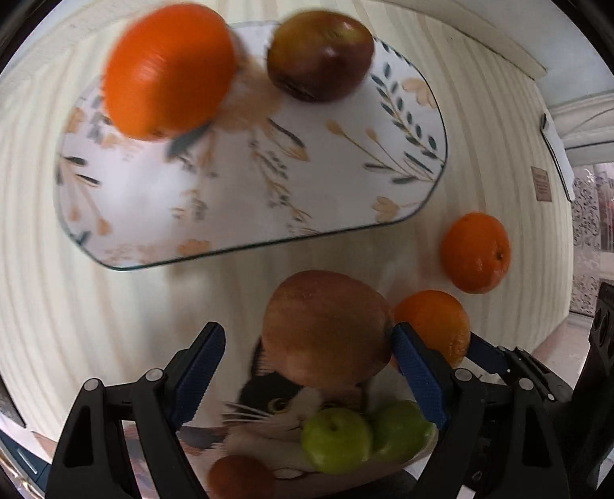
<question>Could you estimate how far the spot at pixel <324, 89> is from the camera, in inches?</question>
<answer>5 in.</answer>
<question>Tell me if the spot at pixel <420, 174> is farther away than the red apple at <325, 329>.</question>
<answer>Yep.</answer>
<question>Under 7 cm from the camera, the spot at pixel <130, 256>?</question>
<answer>Nope.</answer>
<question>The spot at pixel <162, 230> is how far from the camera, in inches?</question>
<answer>5 in.</answer>
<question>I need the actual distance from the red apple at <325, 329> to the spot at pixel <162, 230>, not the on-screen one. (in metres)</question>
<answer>0.11 m.</answer>
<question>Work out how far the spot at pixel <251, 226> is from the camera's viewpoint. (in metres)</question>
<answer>0.13 m.</answer>
